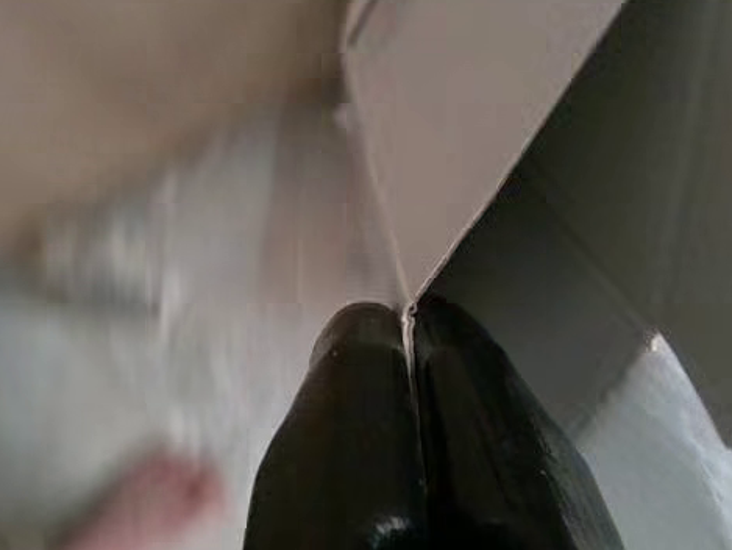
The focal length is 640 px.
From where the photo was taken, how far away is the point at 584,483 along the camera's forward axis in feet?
0.21

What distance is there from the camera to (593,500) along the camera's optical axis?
0.06m

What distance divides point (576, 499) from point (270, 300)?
606 mm

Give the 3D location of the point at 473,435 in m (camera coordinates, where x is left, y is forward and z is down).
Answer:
(-0.011, 0.064, 0.016)

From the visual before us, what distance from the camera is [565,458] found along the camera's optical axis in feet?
0.21

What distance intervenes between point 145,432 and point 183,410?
5.0 cm

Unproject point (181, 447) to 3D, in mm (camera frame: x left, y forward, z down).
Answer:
(191, 656, 179)

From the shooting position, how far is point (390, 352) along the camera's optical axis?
0.241 ft

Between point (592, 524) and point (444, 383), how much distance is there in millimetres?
20

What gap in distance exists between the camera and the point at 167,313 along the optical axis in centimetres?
66.9

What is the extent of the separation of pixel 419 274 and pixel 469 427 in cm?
2.7

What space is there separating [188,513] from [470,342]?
624 millimetres

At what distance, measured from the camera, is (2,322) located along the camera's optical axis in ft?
2.53

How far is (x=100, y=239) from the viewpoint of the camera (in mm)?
693

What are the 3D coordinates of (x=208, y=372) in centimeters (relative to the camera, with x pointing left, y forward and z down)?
(16.3, 65.7, 10.1)

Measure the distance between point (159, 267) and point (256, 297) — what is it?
11.1 centimetres

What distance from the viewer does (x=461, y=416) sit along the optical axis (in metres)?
0.07

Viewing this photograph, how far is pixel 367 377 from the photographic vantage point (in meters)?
0.07
